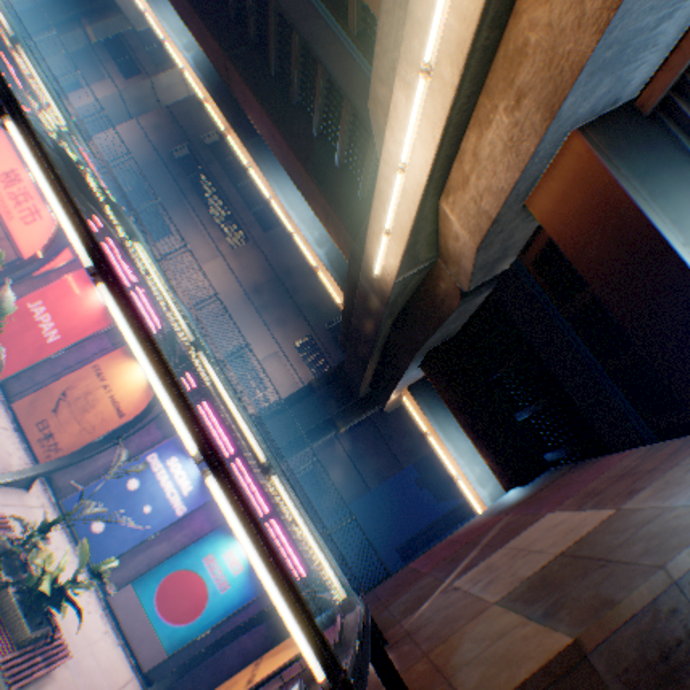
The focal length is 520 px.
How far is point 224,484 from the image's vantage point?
4.69m

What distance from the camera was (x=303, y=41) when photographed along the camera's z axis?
756 inches

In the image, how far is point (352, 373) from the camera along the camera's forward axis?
25.9m

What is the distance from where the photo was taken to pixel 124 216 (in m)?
8.56

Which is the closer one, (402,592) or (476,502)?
(402,592)

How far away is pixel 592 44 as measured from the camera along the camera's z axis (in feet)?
21.9

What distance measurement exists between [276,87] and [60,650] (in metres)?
21.4

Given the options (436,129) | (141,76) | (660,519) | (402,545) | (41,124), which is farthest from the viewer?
(402,545)

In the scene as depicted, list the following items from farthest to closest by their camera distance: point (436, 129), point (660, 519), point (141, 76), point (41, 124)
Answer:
point (141, 76) → point (436, 129) → point (660, 519) → point (41, 124)

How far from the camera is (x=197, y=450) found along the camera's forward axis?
4962mm

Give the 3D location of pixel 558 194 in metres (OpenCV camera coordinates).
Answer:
(3.95, -2.75, 9.61)

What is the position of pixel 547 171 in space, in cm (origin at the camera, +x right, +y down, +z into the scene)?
(372, -315, 959)

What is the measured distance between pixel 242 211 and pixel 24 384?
29.6 meters

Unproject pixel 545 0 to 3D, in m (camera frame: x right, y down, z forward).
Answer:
(2.64, -4.48, 6.99)

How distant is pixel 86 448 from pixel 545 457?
15479 millimetres

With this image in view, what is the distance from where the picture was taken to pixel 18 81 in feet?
71.0

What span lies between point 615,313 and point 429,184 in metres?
4.45

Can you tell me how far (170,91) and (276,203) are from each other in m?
31.0

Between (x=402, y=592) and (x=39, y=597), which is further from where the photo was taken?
(x=402, y=592)

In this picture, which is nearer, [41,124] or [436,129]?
[41,124]

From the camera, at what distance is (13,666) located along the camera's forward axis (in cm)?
1089

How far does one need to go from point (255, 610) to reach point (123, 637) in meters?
4.16

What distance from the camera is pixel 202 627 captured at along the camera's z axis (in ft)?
53.1
